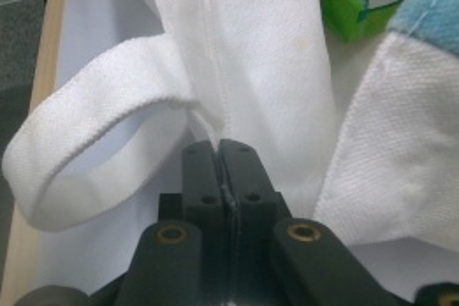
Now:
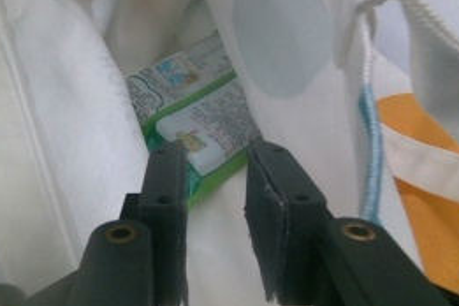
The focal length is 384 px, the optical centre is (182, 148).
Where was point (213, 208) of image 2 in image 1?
[369, 54]
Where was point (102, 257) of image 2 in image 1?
on the gripper
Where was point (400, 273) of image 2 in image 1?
on the gripper
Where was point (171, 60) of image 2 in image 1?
out of view
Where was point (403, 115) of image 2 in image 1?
out of view
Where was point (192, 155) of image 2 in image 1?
out of view
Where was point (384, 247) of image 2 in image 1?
on the gripper
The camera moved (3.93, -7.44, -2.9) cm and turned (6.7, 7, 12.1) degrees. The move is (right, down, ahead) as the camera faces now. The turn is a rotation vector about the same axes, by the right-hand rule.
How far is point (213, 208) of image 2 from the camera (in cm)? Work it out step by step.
Same point in image 1: (369, 54)
Lens distortion: small
Corrected for the turn = (369, 54) rotated by (-6.7, -7, -12.1) degrees = (293, 74)
Disparity in y = 74 − 208 = -134 px
Pixels from centre = 74 − 148 = -74 px
Depth = (focal length × move down − pixels from centre × move ahead) / disparity = (384 × (-7.44) − (-74) × (-2.9)) / (-134) = (-2856.96 − 214.6) / (-134) = -3071.56 / (-134) = 22.9 cm
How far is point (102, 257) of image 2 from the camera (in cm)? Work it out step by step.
Same point in image 1: it moves with the camera, so can't triangulate
Depth ≈ 6.3 cm
